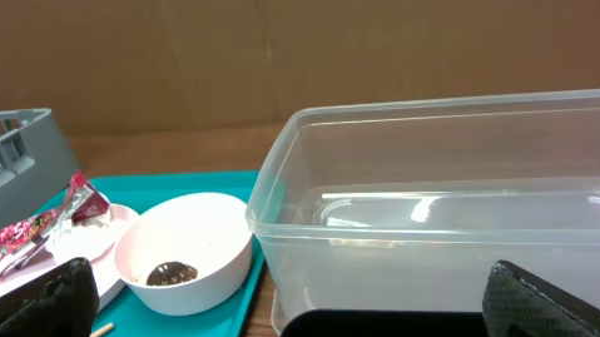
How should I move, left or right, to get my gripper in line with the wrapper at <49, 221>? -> Pretty sure it's left.
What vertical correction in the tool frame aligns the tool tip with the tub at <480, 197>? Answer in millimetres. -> In gripper coordinates, the vertical correction needed to align with the tub at <480, 197> is 152 mm down.
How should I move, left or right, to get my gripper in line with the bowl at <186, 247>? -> Pretty sure it's left.
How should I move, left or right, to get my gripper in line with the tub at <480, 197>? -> Pretty sure it's right.
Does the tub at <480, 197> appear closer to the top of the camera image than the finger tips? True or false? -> True.
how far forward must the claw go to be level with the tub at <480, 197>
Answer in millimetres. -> About 264 mm along the axis.
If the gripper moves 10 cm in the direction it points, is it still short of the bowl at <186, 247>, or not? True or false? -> true
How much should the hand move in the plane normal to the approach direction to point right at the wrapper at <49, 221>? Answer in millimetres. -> You'd move 233 mm to the left and 170 mm down.
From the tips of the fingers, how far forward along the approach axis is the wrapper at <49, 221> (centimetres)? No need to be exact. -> 25 cm along the approach axis.
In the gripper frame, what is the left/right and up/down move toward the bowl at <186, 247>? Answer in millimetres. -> The in-plane displacement from the gripper axis to the bowl at <186, 247> amounts to 96 mm to the left and 181 mm down.
